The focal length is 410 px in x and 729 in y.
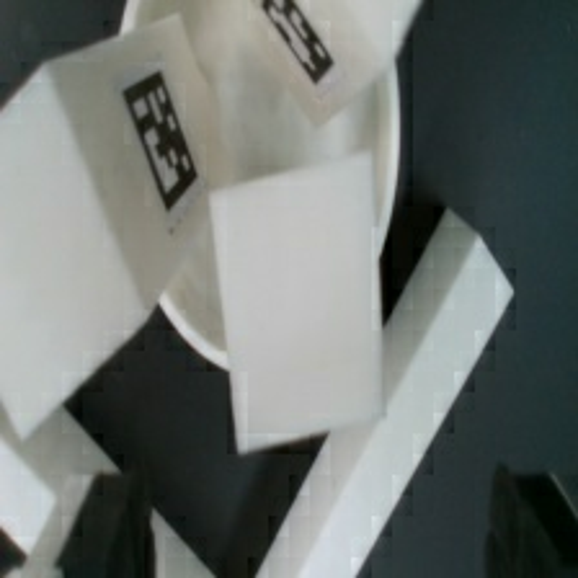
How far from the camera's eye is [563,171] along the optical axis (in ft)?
0.60

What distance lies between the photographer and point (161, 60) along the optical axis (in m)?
0.12

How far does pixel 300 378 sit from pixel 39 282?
5.7 cm

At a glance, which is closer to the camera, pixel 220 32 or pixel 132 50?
pixel 132 50

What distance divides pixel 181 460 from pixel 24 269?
4.82 inches

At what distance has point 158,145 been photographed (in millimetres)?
112

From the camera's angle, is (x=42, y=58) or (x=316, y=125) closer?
(x=316, y=125)

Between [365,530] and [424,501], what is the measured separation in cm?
5.2

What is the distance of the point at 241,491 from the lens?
0.20 metres

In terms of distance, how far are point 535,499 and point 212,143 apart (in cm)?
11.5

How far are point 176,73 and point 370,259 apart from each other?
7.5 centimetres

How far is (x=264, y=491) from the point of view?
0.669 ft

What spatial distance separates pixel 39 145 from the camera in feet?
0.28

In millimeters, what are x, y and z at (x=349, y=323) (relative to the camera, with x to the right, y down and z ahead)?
(13, 5, 91)

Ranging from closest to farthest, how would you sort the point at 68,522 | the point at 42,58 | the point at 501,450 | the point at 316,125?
the point at 68,522
the point at 316,125
the point at 42,58
the point at 501,450

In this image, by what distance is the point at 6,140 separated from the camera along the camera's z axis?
83mm

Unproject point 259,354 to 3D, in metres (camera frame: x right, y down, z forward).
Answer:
(-0.007, 0.009, 0.090)

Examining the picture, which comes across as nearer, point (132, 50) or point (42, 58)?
point (132, 50)

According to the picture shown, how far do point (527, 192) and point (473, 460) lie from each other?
78 millimetres

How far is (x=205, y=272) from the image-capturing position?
0.17 metres

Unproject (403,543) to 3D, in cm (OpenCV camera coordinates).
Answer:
(5.8, 7.6, 21.3)

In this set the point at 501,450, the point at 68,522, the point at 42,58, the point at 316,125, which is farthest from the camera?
the point at 501,450

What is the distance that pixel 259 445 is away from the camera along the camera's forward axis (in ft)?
0.31
